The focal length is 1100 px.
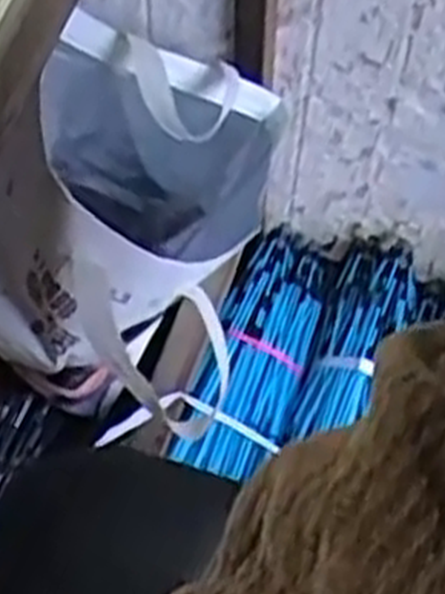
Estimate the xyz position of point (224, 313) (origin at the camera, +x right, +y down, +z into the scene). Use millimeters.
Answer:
(2, 17, 1148)

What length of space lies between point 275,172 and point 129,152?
0.677 feet

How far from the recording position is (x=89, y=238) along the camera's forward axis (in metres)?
0.790

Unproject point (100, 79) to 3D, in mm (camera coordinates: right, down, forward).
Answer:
(-108, -192, 963)

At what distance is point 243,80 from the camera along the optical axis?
3.269 ft

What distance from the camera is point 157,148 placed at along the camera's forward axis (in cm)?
102.8

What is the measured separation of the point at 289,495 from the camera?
0.769ft

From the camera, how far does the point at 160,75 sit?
0.942 metres

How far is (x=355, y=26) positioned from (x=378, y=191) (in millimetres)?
218

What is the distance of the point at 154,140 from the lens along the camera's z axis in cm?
102.1

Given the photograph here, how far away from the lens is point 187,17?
1.043m

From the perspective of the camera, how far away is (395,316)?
112.7cm

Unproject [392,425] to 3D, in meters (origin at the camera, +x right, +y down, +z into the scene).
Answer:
(0.035, 0.026, 0.230)

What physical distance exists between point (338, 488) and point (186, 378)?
86.1cm

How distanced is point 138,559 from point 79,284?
334 millimetres

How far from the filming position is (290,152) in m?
1.149

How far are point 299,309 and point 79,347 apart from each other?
0.353 metres
